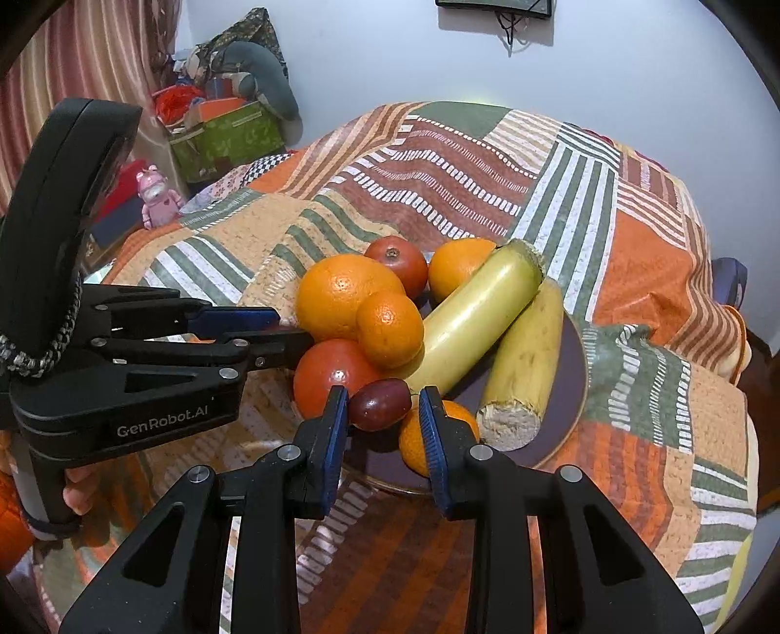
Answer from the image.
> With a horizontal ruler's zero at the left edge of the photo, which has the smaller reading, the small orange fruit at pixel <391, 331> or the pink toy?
the pink toy
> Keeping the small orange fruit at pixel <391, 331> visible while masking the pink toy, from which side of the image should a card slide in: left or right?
left
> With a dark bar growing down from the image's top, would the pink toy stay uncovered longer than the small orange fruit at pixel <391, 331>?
no
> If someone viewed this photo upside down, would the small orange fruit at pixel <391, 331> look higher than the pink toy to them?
yes
